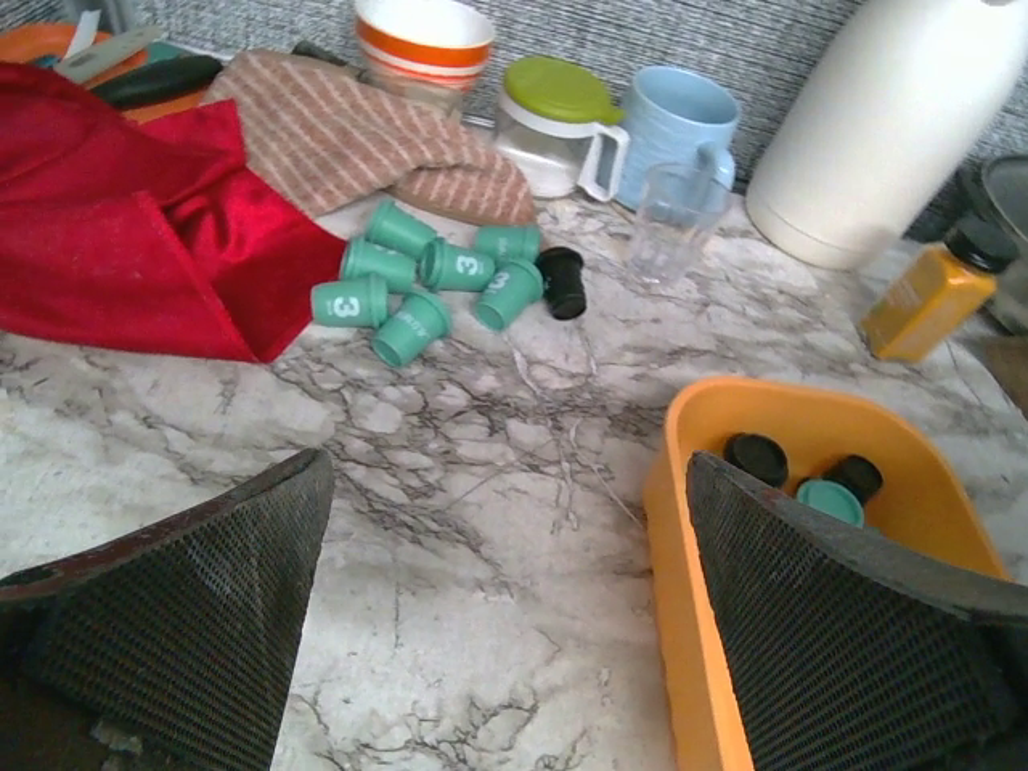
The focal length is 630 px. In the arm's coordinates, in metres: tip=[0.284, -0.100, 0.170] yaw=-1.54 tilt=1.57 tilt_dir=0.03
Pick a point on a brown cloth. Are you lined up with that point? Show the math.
Brown cloth: pixel (333, 140)
Going straight down, the gripper lands at: (416, 666)
Gap right in the image ≈ -0.095 m
Gap up in the image ≈ 0.328 m
Image right, in the arm's axes = (cos(yaw), sin(yaw)) = (cos(-1.54), sin(-1.54)) = (0.031, -1.000)
Image up, in the arm's axes = (-sin(yaw), cos(yaw)) = (1.000, 0.031)
Move = gap right × image right + gap up × image up = -0.095 × (0.031, -1.000) + 0.328 × (1.000, 0.031) = (0.325, 0.105) m
Target = tip + move = (0.284, -0.100) + (0.325, 0.105) = (0.609, 0.005) m
Distance to move = √(0.325² + 0.105²) = 0.342 m
Lined up (within 0.02 m)? 0.342 ≥ 0.02, so no
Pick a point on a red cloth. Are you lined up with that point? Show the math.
Red cloth: pixel (145, 241)
Going straight down, the gripper lands at: (416, 666)
Gap right in the image ≈ -0.166 m
Gap up in the image ≈ 0.187 m
Image right, in the arm's axes = (cos(yaw), sin(yaw)) = (cos(-1.54), sin(-1.54)) = (0.031, -1.000)
Image up, in the arm's axes = (-sin(yaw), cos(yaw)) = (1.000, 0.031)
Move = gap right × image right + gap up × image up = -0.166 × (0.031, -1.000) + 0.187 × (1.000, 0.031) = (0.182, 0.172) m
Target = tip + move = (0.284, -0.100) + (0.182, 0.172) = (0.466, 0.072) m
Distance to move = √(0.182² + 0.172²) = 0.250 m
Lined up (within 0.02 m)? 0.250 ≥ 0.02, so no
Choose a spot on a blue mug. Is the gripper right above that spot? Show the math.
Blue mug: pixel (659, 127)
Going straight down, the gripper lands at: (416, 666)
Gap right in the image ≈ 0.135 m
Gap up in the image ≈ 0.366 m
Image right, in the arm's axes = (cos(yaw), sin(yaw)) = (cos(-1.54), sin(-1.54)) = (0.031, -1.000)
Image up, in the arm's axes = (-sin(yaw), cos(yaw)) = (1.000, 0.031)
Move = gap right × image right + gap up × image up = 0.135 × (0.031, -1.000) + 0.366 × (1.000, 0.031) = (0.370, -0.124) m
Target = tip + move = (0.284, -0.100) + (0.370, -0.124) = (0.654, -0.224) m
Distance to move = √(0.370² + (-0.124)²) = 0.390 m
Lined up (within 0.02 m)? 0.390 ≥ 0.02, so no
